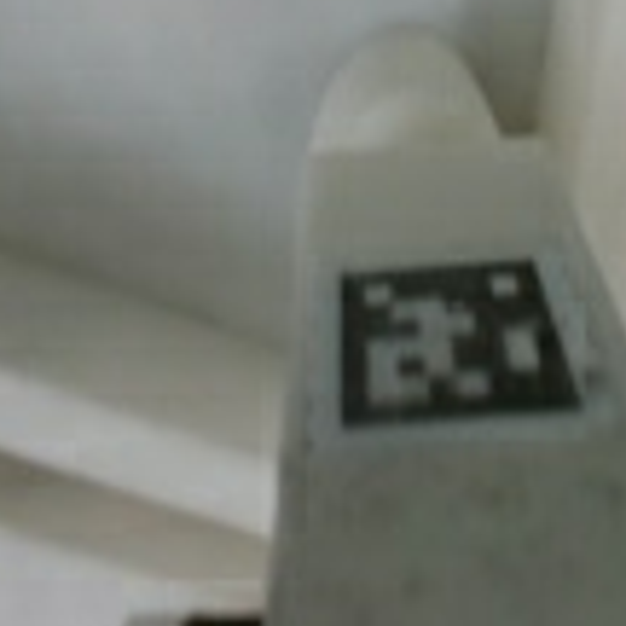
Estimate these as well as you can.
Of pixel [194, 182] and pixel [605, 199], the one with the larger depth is pixel [194, 182].
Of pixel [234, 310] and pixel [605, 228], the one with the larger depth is pixel [234, 310].
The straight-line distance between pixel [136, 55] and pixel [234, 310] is 2.9 cm.
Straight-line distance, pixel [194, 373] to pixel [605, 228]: 6.4 cm.
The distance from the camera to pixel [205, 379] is 14.6 cm.
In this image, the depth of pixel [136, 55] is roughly 15.0 cm.
